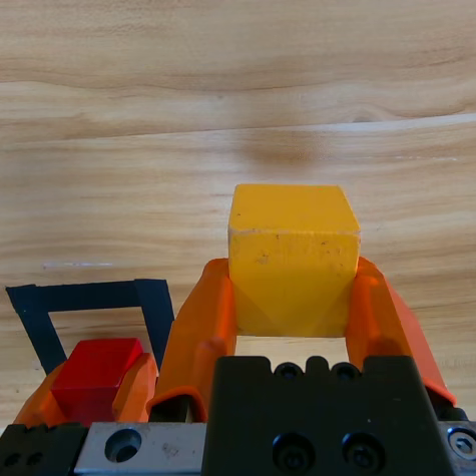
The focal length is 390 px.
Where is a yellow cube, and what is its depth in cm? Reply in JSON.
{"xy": [294, 234], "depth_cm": 12.1}
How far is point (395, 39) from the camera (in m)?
0.180
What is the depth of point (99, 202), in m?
0.218
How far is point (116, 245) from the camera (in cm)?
23.1
